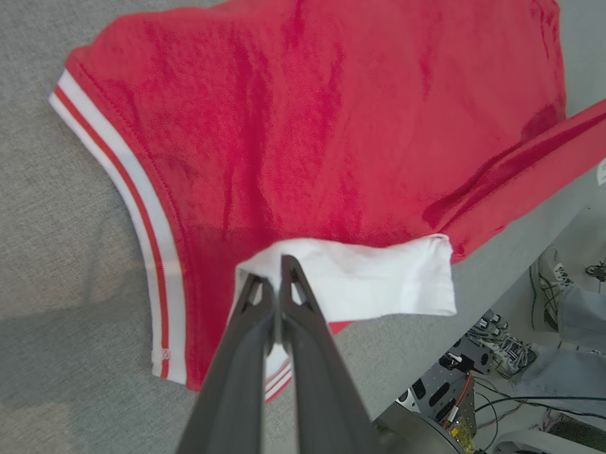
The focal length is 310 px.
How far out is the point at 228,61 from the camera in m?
0.163

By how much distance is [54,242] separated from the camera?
5.51 inches

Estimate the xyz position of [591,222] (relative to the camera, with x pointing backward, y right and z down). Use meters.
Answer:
(-1.081, 0.989, -0.014)

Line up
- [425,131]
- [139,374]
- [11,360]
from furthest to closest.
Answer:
[425,131] > [139,374] > [11,360]

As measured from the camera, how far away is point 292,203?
0.180 meters

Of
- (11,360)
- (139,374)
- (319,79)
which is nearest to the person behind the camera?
(11,360)

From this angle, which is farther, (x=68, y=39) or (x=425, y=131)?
(x=425, y=131)

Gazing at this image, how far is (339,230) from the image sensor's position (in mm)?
197

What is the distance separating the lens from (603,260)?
3.740ft

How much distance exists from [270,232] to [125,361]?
0.341ft

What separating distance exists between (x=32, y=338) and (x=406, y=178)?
0.236 m

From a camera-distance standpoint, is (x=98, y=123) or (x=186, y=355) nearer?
(x=98, y=123)

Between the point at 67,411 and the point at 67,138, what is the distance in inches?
5.37

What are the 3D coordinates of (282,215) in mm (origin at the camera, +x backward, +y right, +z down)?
(-177, -12, -6)

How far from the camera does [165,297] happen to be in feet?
0.528

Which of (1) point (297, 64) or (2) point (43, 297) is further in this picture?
(1) point (297, 64)

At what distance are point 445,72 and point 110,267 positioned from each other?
0.850 feet

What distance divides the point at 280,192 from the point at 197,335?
0.301 ft

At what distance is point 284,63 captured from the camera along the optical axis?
174 mm

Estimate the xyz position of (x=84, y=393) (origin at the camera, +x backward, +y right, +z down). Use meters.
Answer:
(-0.145, -0.111, 0.085)

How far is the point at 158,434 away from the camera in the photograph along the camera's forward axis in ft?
0.541

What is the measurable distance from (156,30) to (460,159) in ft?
0.724

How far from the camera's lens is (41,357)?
0.136 meters
